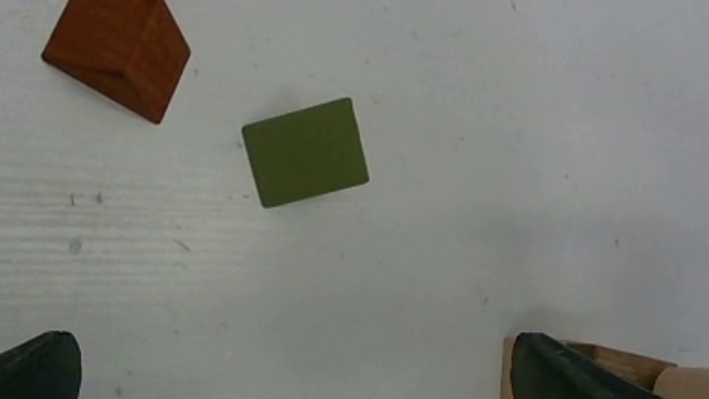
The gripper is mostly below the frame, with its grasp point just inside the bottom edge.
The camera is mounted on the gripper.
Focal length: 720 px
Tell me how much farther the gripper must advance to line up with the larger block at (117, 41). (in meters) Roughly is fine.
Approx. 0.10 meters.

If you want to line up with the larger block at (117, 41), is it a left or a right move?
I'd say left.

